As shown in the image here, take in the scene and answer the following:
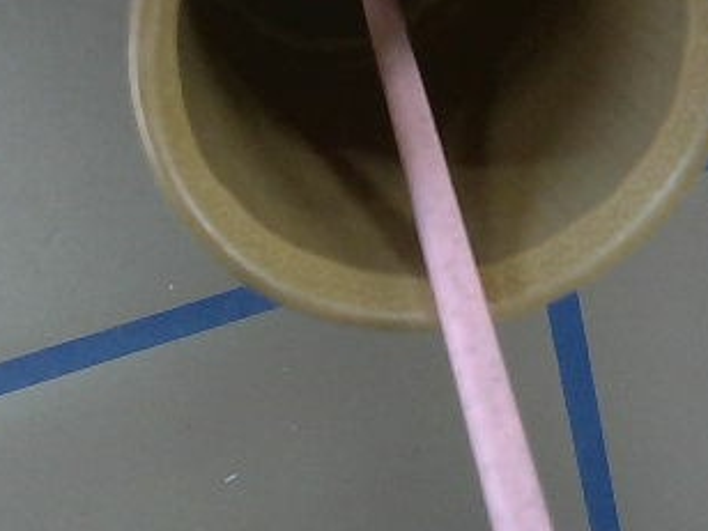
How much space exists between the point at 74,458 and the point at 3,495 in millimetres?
25

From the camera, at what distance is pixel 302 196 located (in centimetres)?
16.8

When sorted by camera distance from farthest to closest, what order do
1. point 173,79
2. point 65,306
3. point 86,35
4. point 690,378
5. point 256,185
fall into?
point 690,378 → point 65,306 → point 86,35 → point 256,185 → point 173,79

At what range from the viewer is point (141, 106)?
0.445 feet

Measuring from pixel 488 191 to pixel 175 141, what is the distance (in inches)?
2.35

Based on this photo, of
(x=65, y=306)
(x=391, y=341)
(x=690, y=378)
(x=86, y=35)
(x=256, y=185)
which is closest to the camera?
(x=256, y=185)

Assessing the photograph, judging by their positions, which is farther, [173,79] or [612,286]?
[612,286]

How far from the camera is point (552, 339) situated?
321 mm

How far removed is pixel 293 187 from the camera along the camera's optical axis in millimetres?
169

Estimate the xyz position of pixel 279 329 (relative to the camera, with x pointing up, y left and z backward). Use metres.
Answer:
(-0.018, 0.021, -0.305)

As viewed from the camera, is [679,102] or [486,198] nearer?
[679,102]

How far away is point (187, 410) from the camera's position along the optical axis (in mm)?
313

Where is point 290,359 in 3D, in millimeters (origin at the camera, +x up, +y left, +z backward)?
(-27, 18, -310)

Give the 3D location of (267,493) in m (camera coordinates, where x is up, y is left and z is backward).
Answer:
(-0.071, 0.027, -0.333)

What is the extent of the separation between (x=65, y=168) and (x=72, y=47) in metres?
0.032

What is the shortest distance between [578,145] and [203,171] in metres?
0.064

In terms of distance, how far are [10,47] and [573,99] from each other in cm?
14.3

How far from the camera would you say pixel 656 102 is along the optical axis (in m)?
0.156

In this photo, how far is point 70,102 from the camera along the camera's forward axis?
0.862ft

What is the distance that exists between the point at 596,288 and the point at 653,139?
0.537 feet

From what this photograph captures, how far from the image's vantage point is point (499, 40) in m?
0.213

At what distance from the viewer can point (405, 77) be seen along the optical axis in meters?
0.169

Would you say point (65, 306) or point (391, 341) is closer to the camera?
point (65, 306)
